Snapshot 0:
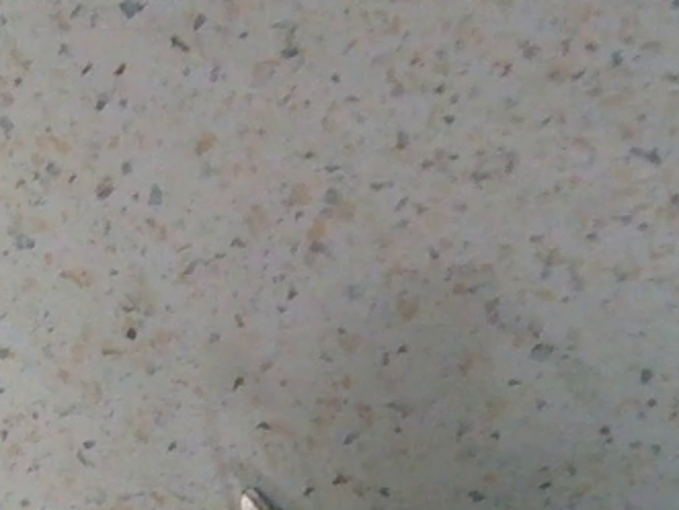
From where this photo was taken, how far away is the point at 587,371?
5.5 in
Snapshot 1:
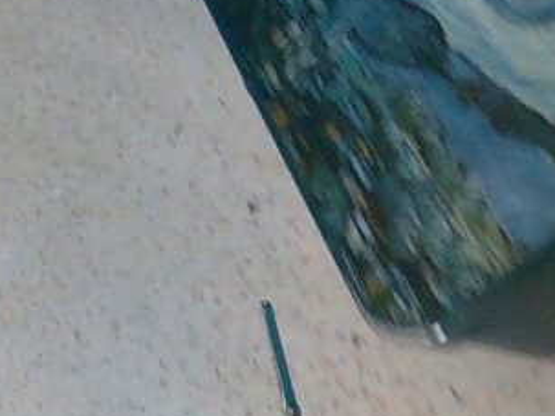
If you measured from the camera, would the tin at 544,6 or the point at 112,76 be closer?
The tin at 544,6
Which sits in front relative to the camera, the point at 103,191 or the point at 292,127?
The point at 292,127
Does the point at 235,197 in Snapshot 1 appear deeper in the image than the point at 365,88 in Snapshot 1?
Yes
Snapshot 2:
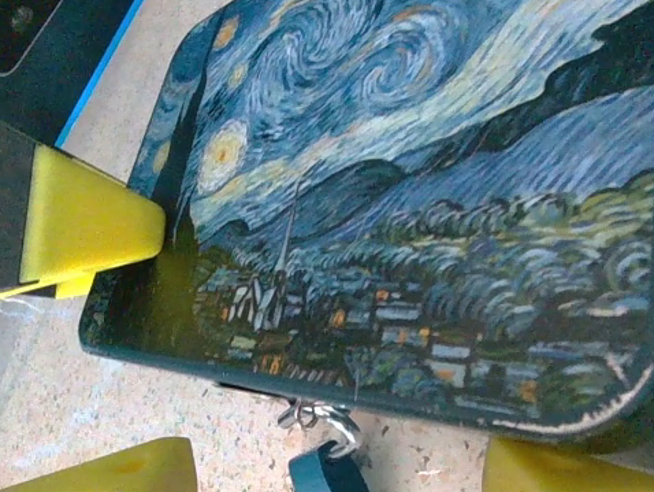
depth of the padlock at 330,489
5.9 in
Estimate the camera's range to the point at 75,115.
25.3 in
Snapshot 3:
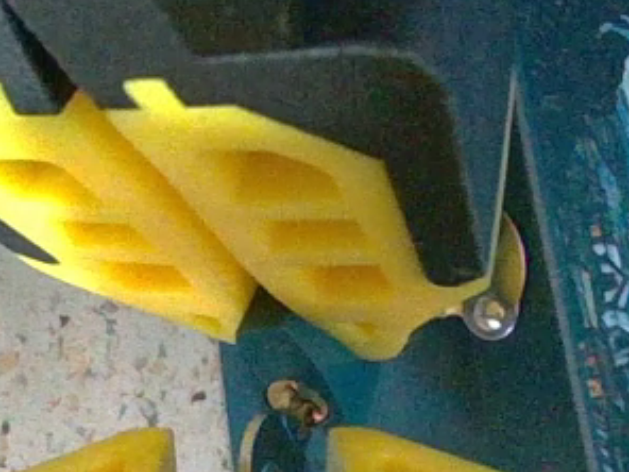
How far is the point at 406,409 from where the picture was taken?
5.2 in
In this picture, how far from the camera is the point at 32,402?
5.4 in
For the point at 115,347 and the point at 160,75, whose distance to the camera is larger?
The point at 115,347
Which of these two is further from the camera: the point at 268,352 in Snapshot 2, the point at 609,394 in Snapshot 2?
The point at 268,352 in Snapshot 2
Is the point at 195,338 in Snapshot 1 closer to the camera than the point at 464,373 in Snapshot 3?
No
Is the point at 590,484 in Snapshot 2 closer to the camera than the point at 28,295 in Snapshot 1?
Yes
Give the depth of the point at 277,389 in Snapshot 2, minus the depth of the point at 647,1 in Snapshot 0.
-1.6 in
